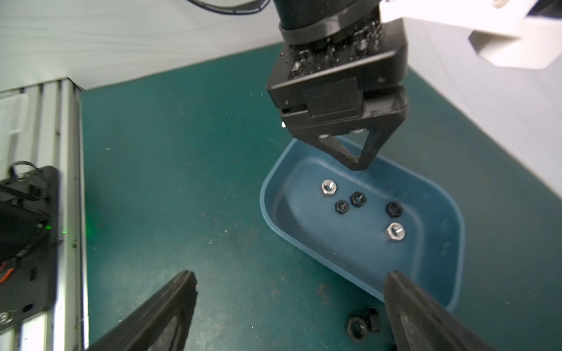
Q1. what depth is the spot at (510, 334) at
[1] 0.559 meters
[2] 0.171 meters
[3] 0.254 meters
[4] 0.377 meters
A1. [3] 0.254 meters

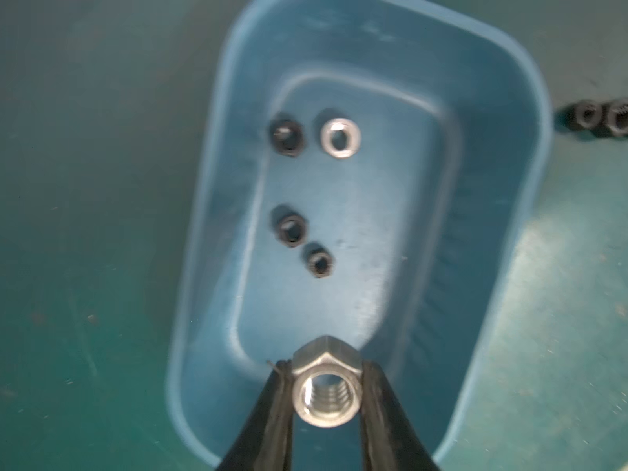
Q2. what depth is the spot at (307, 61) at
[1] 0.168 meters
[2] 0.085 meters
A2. [1] 0.168 meters

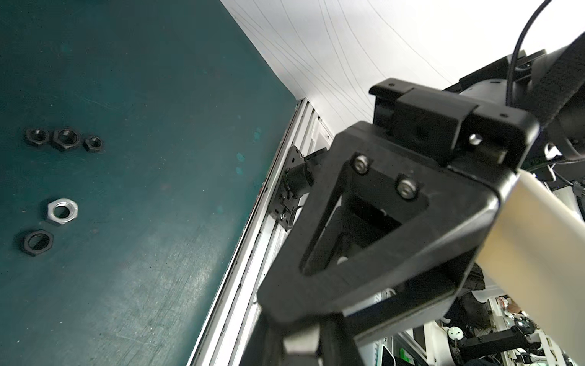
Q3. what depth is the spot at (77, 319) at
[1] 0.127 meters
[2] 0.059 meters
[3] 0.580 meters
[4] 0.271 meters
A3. [4] 0.271 meters

